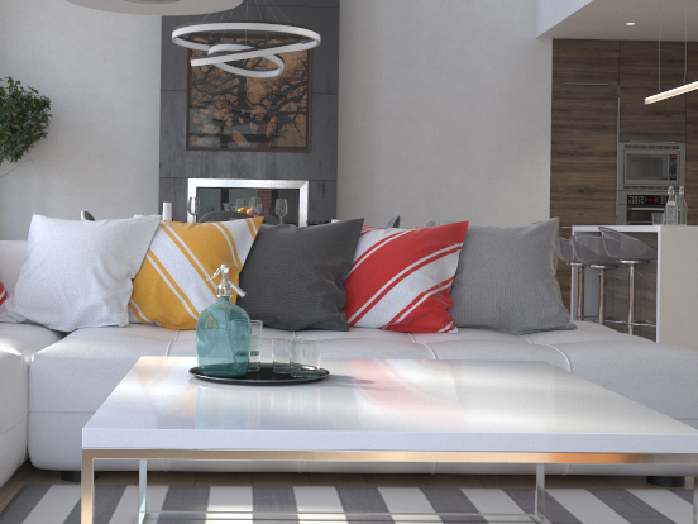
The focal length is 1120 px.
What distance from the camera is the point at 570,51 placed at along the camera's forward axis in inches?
391

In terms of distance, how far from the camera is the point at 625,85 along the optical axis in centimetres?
999

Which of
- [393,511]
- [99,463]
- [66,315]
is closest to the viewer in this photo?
[393,511]

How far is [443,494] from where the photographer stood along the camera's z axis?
3.37m

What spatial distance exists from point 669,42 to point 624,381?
719 centimetres

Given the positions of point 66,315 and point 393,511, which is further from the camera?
point 66,315

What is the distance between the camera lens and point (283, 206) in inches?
299

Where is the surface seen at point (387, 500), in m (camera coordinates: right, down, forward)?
(0.11, 0.69, 3.27)

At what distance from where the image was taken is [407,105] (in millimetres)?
9822

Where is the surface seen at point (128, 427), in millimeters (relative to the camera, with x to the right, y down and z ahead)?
(-382, 286, 1932)

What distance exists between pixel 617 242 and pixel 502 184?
2.86 m

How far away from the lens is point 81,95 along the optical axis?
956 centimetres

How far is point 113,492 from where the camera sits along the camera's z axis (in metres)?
3.27

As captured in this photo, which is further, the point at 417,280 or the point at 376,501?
the point at 417,280

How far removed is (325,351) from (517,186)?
6696mm

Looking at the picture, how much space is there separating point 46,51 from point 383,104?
297cm

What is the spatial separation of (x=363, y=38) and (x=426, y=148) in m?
1.11

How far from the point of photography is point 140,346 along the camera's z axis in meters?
3.46

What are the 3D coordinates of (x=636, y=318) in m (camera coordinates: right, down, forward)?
(1.98, 0.39, 7.92)

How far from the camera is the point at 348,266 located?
4125mm

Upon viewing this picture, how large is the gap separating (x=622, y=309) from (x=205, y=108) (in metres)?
3.73

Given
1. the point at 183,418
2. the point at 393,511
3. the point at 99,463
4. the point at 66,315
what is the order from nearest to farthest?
the point at 183,418
the point at 393,511
the point at 99,463
the point at 66,315

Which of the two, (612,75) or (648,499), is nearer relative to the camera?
(648,499)
